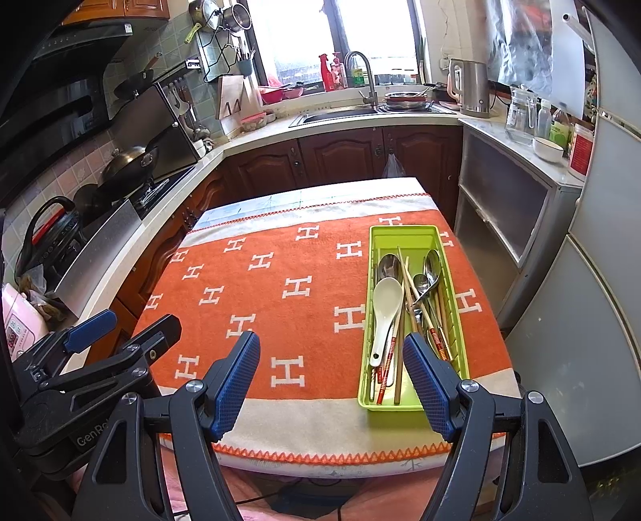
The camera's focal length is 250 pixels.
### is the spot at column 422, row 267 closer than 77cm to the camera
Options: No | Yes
Yes

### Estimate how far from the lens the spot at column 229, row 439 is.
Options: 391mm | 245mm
245mm

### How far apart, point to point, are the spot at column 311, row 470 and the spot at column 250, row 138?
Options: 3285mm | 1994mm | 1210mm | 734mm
1210mm

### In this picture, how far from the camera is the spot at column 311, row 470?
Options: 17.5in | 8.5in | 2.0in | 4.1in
8.5in

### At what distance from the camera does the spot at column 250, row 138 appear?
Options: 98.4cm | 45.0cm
98.4cm

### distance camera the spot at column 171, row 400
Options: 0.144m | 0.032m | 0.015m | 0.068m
0.068m

